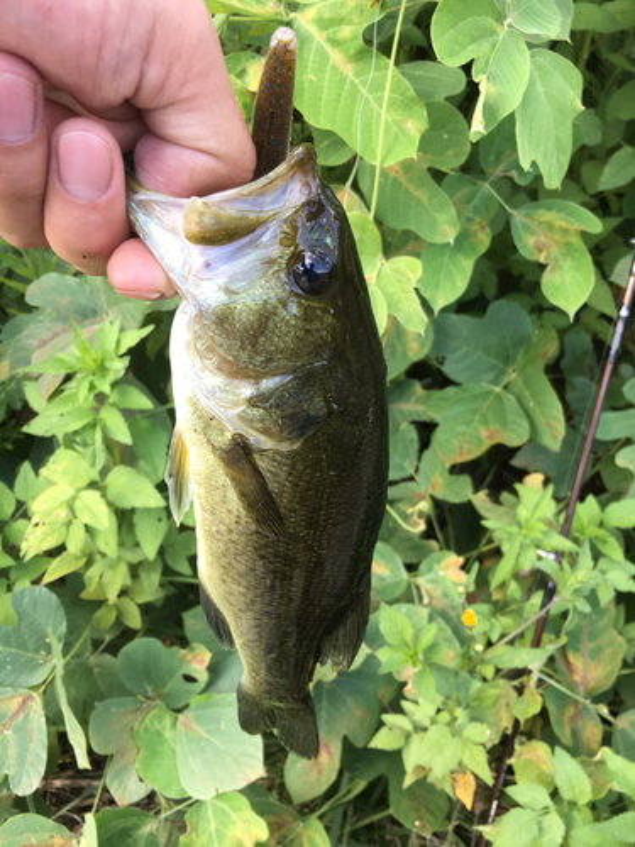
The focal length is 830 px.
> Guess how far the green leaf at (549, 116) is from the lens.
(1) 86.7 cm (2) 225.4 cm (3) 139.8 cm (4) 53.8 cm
(4)
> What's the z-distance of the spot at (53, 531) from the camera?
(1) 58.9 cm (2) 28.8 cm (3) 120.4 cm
(1)
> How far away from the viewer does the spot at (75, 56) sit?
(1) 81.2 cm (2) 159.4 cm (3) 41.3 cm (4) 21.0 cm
(3)
